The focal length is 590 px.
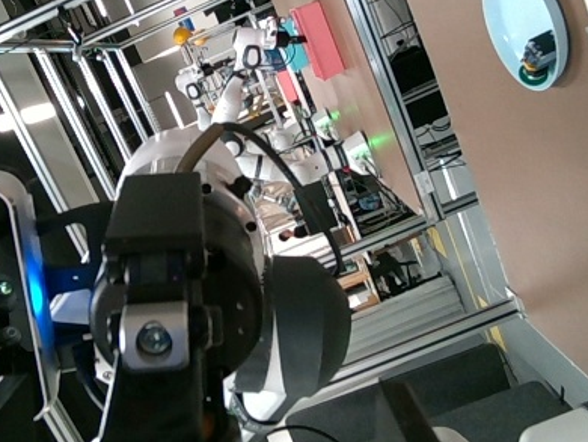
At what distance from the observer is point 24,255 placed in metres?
0.28

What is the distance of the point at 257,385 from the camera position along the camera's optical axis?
0.39 metres

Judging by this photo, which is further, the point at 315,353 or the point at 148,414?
the point at 315,353

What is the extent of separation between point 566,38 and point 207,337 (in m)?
0.67

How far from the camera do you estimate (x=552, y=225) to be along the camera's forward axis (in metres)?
1.03

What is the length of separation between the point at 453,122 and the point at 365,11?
2.225 ft

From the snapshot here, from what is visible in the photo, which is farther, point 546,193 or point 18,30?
point 18,30

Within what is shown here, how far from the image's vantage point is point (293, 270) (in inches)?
14.96

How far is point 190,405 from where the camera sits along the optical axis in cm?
21.5

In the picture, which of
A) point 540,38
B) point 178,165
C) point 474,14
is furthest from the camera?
point 474,14

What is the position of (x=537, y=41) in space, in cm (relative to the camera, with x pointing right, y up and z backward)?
(31.1, 23.1, -75.6)

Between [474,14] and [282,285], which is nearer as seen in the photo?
[282,285]

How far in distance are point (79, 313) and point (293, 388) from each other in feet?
0.50

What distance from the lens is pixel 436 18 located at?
1.14 metres

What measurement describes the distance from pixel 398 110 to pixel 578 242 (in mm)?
1022

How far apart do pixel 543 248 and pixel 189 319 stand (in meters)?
1.03

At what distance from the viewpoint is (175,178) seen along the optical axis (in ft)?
0.88

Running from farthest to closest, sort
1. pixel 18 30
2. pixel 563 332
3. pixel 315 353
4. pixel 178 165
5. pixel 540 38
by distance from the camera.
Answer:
pixel 18 30, pixel 563 332, pixel 540 38, pixel 315 353, pixel 178 165

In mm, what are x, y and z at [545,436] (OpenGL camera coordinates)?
(310, -266, -766)

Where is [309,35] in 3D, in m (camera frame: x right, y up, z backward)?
(0.062, 0.755, -2.340)

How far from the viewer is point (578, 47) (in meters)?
0.72

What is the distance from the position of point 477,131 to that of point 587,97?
1.465ft

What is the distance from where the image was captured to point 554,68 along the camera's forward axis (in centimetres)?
75.9
